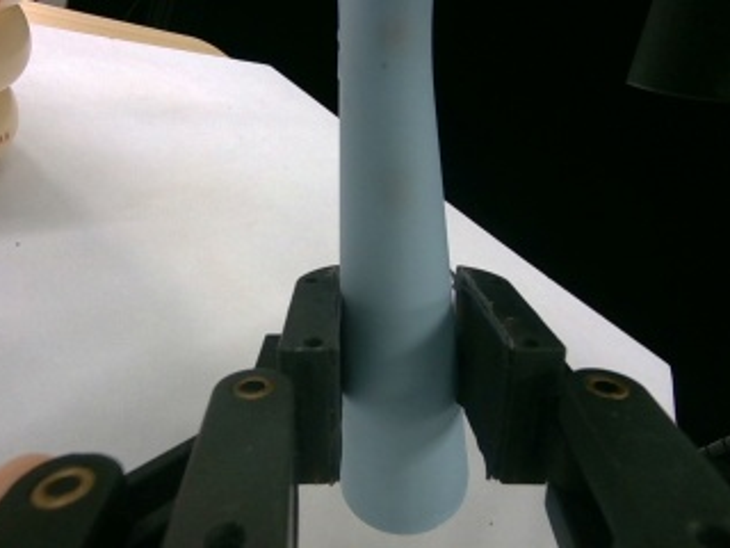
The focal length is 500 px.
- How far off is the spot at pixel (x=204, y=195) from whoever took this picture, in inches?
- It's about 10.9 in away.
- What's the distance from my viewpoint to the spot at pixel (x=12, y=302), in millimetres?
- Roughly 163 mm.
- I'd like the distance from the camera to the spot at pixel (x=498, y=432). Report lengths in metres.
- I'd estimate 0.078 m.
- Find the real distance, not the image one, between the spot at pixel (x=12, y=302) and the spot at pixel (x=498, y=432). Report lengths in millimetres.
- That's roughly 164 mm.
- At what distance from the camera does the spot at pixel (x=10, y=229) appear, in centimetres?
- Estimated at 18.6 cm.
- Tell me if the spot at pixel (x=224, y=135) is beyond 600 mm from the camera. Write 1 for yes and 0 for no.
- 0
